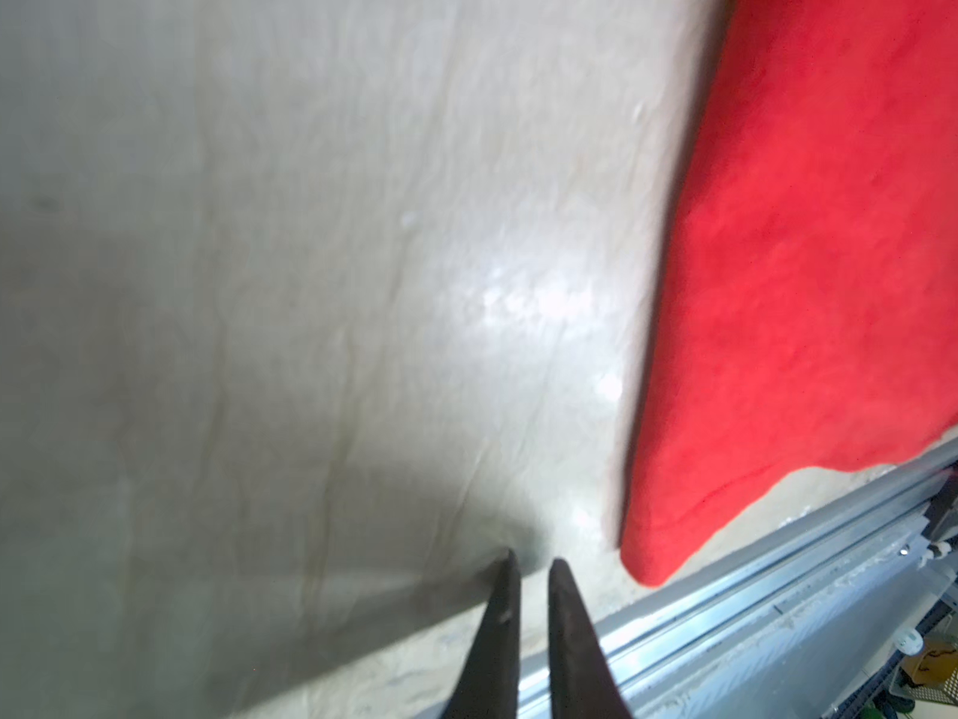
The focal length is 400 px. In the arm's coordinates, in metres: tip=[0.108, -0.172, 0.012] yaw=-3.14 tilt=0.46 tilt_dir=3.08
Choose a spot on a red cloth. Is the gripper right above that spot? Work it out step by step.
Red cloth: at (910, 138)
Spot straight below the gripper: (525, 565)
Gap right in the image ≈ 0.085 m
Gap up in the image ≈ 0.086 m
Image right, in the arm's axes = (cos(yaw), sin(yaw)) = (cos(-3.14), sin(-3.14)) = (-1.000, -0.002)
Image up, in the arm's axes = (-sin(yaw), cos(yaw)) = (0.002, -1.000)
Move = gap right × image right + gap up × image up = 0.085 × (-1.000, -0.002) + 0.086 × (0.002, -1.000) = (-0.085, -0.086) m
New position = tip + move = (0.108, -0.172) + (-0.085, -0.086) = (0.023, -0.258) m
Distance to move = √((-0.085)² + (-0.086)²) = 0.121 m
Lined up (within 0.02 m)? 0.121 ≥ 0.02, so no
